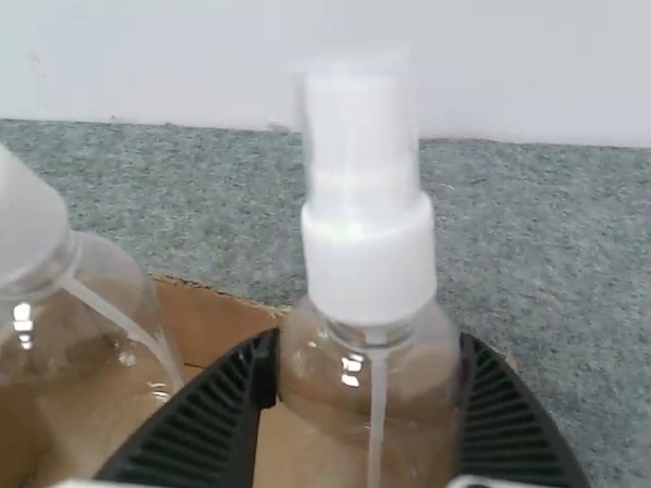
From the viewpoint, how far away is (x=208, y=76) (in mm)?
359

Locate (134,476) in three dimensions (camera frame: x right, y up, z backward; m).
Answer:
(-0.031, -0.038, -0.082)

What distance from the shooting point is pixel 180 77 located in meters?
0.360

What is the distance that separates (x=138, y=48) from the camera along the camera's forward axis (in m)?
0.346

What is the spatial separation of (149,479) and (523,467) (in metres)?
0.062

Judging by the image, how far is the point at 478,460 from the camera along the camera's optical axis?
0.082 meters

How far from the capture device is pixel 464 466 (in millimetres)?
80

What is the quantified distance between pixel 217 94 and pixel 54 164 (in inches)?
5.40

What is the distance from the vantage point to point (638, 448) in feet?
0.805

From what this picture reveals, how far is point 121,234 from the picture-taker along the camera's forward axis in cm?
33.8

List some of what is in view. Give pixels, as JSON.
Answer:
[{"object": "held bottle", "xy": [367, 388]}]

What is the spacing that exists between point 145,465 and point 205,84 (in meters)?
0.323

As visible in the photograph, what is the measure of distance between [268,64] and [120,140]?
138 millimetres

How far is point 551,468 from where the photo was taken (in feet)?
0.268

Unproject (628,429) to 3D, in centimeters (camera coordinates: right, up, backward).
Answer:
(15.9, -9.7, -25.2)
